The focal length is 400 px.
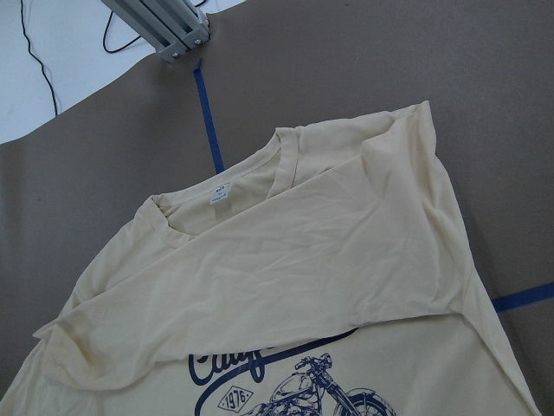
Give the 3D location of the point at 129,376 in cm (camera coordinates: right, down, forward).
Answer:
(-15.2, 17.4, 40.9)

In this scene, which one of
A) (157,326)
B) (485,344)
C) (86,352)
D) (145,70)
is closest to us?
(485,344)

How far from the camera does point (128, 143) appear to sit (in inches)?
19.74

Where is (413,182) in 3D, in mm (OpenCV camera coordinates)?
(112, -20, 331)

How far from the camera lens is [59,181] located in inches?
21.21

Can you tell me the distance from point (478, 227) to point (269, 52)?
28.2 cm

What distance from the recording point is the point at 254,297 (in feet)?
1.231

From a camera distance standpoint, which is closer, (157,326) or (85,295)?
(157,326)

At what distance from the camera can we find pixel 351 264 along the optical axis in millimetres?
347

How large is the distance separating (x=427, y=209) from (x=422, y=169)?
3.4 cm

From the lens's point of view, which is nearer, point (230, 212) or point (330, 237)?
point (330, 237)

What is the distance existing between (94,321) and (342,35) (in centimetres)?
40.9

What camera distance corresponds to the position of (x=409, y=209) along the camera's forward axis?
33.2 cm

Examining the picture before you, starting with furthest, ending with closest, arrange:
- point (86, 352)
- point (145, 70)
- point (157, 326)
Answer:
1. point (145, 70)
2. point (86, 352)
3. point (157, 326)

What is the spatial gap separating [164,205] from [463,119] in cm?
31.5

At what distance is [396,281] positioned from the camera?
1.072 feet

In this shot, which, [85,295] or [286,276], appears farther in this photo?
[85,295]

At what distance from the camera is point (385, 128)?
0.367 metres

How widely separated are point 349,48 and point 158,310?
1.089ft

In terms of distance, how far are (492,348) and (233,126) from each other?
12.53 inches

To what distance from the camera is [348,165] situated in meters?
0.369

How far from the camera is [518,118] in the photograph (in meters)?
0.324

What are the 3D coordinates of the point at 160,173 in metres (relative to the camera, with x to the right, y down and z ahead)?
(-0.138, -0.039, 0.469)
